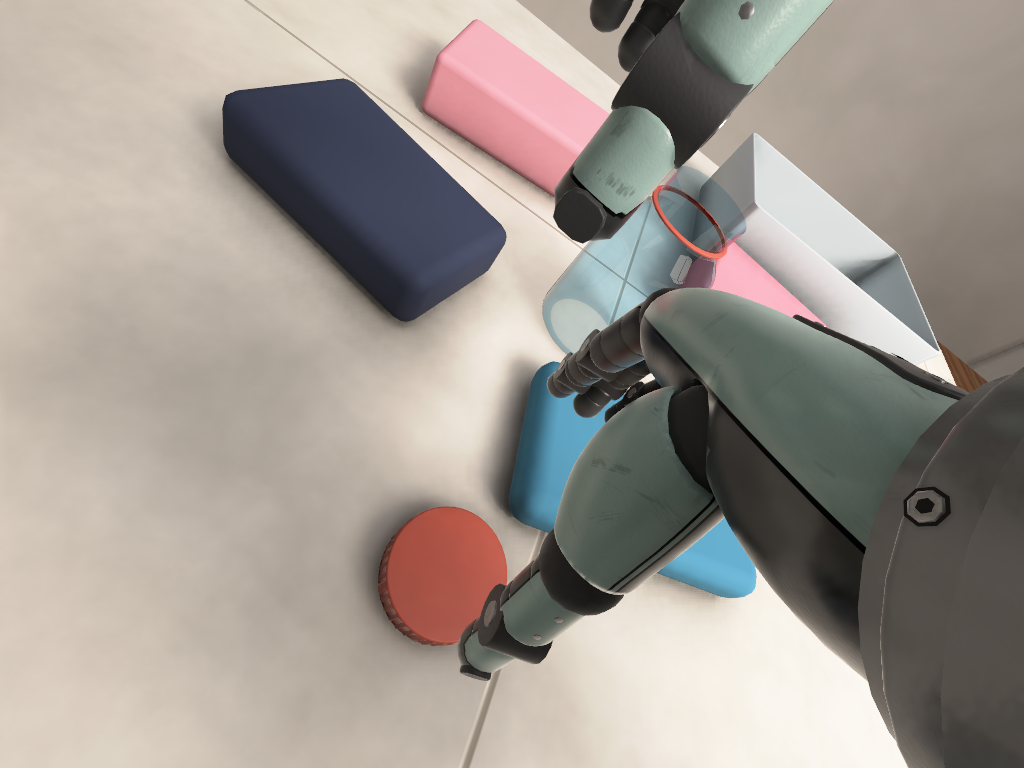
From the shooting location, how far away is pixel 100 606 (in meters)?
0.179

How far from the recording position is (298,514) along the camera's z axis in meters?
0.227

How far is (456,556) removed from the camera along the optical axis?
0.236 m

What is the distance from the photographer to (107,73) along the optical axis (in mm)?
303

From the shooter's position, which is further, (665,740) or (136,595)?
(665,740)

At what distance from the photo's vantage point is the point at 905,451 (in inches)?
2.10

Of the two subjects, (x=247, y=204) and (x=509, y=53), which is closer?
(x=247, y=204)

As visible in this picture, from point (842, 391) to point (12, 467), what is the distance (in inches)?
11.21

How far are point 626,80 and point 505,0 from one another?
0.852m

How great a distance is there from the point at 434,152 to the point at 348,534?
0.359 m

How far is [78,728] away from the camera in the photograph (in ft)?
0.531

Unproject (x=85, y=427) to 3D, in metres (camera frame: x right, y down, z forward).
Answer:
(-0.194, 0.020, 0.205)

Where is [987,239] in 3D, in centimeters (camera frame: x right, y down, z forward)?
(201.2, -61.1, 190.2)

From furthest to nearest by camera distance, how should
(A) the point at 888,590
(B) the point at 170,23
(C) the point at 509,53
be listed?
(C) the point at 509,53, (B) the point at 170,23, (A) the point at 888,590

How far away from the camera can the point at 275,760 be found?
0.181m

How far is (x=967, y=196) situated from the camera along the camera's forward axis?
1.826 metres

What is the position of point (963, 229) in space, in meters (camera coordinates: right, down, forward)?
(1.915, -0.655, 1.906)

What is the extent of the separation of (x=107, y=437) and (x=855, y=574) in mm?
274

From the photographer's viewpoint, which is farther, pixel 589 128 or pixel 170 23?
pixel 589 128

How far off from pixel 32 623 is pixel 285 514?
0.091 m

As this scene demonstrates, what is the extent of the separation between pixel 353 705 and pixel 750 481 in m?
0.214

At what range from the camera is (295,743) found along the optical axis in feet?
0.610

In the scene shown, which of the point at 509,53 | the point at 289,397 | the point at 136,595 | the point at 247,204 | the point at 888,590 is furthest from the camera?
the point at 509,53
